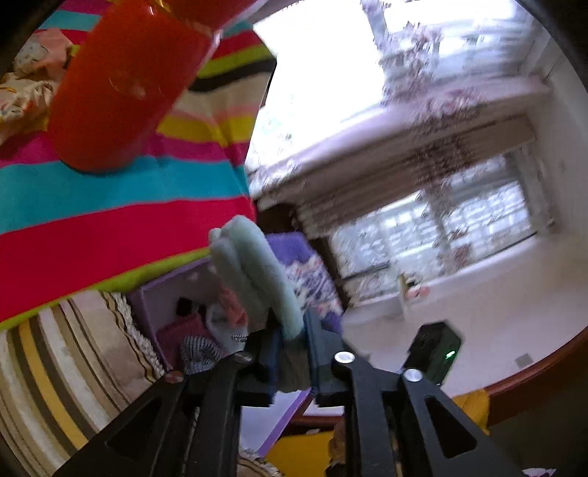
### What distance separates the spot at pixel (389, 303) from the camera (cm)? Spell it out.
one hundred sixty-eight centimetres

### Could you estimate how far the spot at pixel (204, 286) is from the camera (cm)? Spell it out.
thirty-one centimetres

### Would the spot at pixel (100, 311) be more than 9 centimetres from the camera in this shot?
yes

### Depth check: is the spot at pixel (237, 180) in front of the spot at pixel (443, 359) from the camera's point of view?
no

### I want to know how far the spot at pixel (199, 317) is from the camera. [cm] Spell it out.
thirty-one centimetres

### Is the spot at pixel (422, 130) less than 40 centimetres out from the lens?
no

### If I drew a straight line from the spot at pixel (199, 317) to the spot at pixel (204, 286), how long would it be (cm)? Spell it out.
five centimetres

